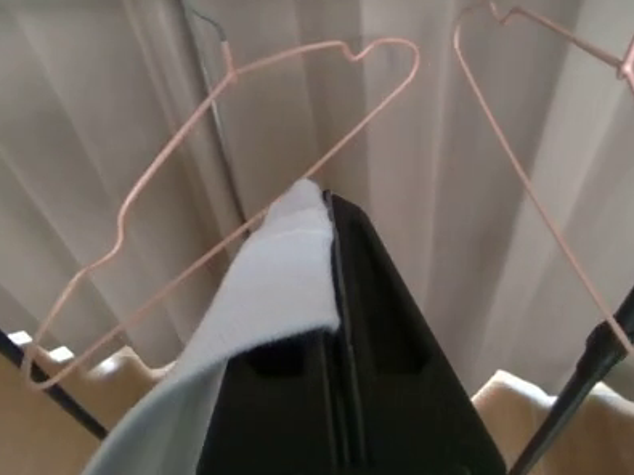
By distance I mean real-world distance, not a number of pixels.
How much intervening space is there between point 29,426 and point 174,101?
1.153m

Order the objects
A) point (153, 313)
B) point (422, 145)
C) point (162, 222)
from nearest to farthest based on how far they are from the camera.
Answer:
point (422, 145) < point (162, 222) < point (153, 313)

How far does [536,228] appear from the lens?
0.832m

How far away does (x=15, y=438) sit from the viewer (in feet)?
4.441

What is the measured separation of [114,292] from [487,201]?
0.759 meters

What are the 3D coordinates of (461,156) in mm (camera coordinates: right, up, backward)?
(197, 111, -731)

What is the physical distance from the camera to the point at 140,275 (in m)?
1.014

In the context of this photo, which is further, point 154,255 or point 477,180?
point 154,255

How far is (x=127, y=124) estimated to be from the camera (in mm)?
723

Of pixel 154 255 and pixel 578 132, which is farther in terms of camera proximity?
pixel 154 255

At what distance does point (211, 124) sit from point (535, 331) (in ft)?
2.585

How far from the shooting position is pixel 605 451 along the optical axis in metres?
1.246

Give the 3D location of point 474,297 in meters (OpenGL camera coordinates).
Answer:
(0.277, -0.107, -0.947)

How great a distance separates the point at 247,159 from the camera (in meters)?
0.734

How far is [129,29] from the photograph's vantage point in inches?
24.15

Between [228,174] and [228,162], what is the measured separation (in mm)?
23

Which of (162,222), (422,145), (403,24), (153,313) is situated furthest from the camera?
(153,313)

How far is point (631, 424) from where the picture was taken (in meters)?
1.287

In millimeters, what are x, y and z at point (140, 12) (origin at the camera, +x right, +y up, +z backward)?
(-203, 260, -584)

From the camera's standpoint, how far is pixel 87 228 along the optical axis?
3.026ft

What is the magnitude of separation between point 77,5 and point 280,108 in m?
0.271

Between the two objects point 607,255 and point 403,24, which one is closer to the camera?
point 403,24

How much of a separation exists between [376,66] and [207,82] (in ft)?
0.684
